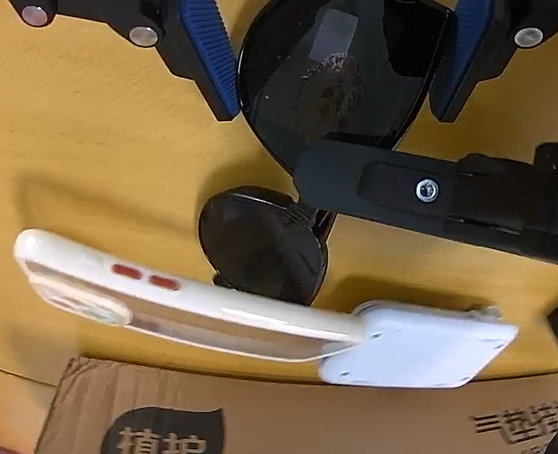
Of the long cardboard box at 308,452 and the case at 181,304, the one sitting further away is the long cardboard box.
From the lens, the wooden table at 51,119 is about 126 mm away.
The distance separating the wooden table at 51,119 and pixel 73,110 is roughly 11 mm.
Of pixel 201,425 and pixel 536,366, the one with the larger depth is pixel 536,366.
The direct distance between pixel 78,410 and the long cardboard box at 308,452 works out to 130 mm.
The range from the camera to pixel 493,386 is 257 mm.
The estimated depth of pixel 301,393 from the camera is 227 mm.
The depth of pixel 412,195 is 85 mm.
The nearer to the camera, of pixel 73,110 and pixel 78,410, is pixel 73,110.
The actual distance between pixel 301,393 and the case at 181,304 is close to 134 mm.
